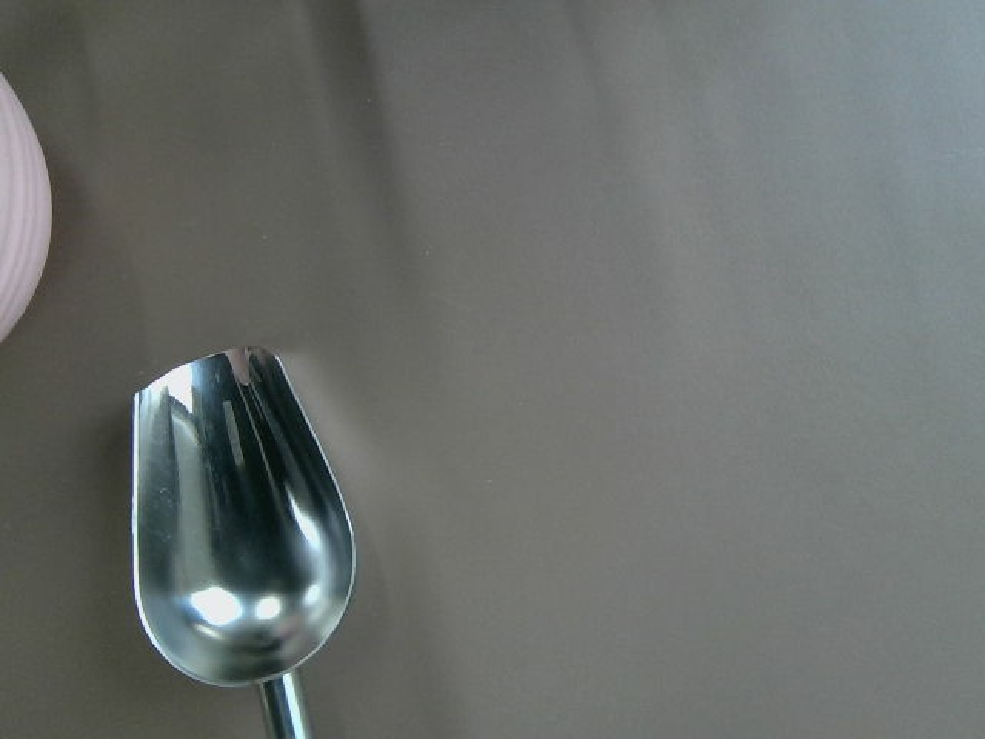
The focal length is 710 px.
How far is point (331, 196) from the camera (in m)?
0.35
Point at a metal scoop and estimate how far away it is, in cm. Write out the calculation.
Position in the image: (243, 547)
Edge pixels: (243, 348), (243, 684)
Apparent span = 684 − 348 = 336 px
Physical span ≈ 14.7 cm
Depth = focal length × physical span ÷ apparent span = 710 × 14.7 ÷ 336 = 31.1 cm
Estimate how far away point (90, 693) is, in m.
0.34
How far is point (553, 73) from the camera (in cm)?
34.7
